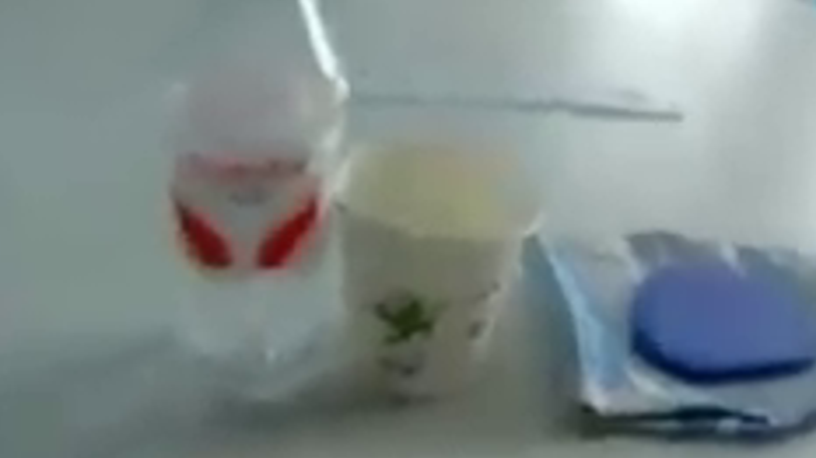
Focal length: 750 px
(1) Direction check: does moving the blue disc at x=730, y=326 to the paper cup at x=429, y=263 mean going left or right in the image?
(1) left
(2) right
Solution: (1)
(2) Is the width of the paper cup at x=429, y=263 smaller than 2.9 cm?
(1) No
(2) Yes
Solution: (1)
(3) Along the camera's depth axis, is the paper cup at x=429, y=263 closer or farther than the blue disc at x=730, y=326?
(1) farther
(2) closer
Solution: (2)
